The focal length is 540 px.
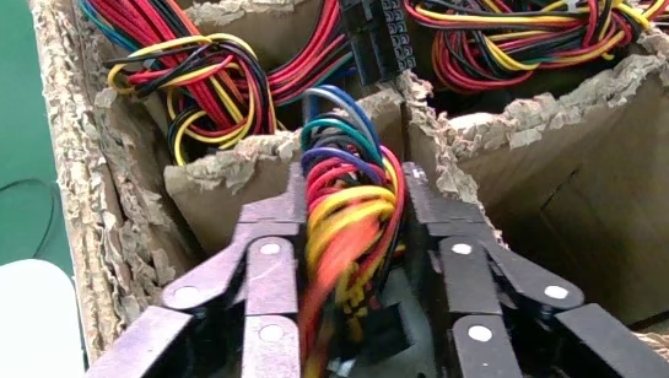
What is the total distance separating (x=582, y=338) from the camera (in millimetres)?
83

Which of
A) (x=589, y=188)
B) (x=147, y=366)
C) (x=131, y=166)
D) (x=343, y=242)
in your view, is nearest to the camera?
(x=147, y=366)

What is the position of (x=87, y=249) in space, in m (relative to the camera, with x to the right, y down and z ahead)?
(-0.067, 0.016, 0.143)

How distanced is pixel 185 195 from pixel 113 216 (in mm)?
37

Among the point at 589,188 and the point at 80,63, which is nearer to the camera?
the point at 80,63

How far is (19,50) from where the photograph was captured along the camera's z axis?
1.363m

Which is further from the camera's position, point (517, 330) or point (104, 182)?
point (104, 182)

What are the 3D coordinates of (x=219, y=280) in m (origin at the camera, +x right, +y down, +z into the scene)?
(-0.021, 0.017, 0.097)

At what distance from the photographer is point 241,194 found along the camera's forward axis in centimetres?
18.9

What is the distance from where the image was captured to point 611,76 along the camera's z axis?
0.185 metres

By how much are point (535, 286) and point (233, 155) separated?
0.111 meters

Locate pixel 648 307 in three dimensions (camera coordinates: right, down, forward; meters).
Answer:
(0.138, 0.052, 0.239)

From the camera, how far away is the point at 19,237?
114.8cm

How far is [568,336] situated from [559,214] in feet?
0.644

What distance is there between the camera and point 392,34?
17.4 cm

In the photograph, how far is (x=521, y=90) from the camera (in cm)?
20.8

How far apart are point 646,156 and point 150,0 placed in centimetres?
18.9

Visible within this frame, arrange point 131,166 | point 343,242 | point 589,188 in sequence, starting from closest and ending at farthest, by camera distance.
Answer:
1. point 343,242
2. point 131,166
3. point 589,188

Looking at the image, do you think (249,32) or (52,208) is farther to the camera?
(52,208)

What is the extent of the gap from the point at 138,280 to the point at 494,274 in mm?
99

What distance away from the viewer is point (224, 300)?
0.315 ft

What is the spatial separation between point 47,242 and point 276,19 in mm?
1133

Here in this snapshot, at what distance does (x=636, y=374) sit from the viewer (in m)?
0.077
